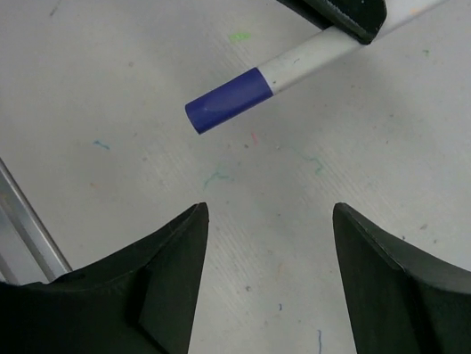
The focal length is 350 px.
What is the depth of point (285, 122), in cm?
32.0
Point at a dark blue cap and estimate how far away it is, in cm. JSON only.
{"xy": [248, 90], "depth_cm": 12.3}
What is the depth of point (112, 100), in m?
0.327
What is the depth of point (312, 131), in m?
0.318
